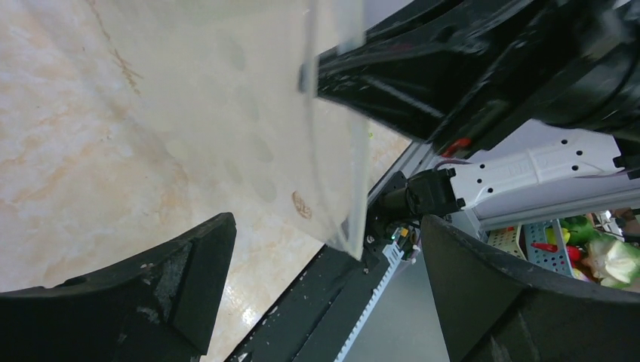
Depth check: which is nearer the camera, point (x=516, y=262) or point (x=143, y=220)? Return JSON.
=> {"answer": "point (x=516, y=262)"}
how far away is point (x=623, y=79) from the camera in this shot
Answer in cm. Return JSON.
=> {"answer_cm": 14.1}
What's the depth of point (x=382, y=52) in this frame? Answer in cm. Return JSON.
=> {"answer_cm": 15.1}
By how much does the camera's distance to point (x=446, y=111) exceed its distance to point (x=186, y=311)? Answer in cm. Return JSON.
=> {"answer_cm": 6.6}
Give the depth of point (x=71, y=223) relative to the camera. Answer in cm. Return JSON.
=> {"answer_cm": 30.0}
